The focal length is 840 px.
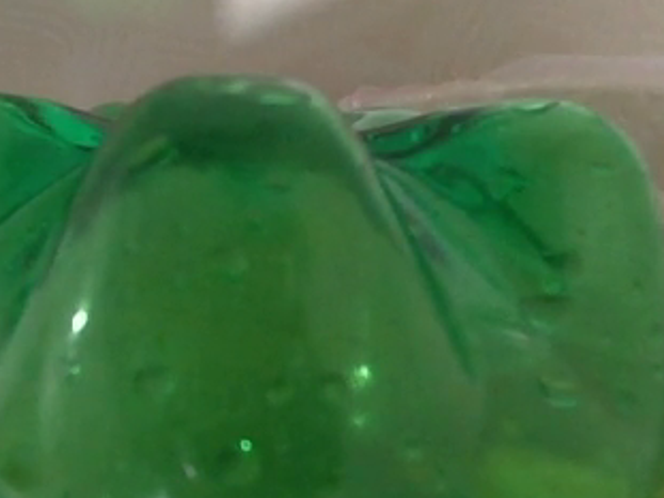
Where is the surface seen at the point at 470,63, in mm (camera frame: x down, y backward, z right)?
(-54, -244, 40)

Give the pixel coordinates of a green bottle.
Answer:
(263,394)

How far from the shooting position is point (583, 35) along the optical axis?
0.794ft

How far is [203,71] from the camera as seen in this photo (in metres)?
0.236

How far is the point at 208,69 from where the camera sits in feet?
0.771

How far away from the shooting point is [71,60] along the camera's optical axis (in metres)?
0.227

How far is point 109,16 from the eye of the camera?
0.716 feet

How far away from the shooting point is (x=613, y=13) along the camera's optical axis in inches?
9.37

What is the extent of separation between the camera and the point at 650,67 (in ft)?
0.571

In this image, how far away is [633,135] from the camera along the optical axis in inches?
7.02
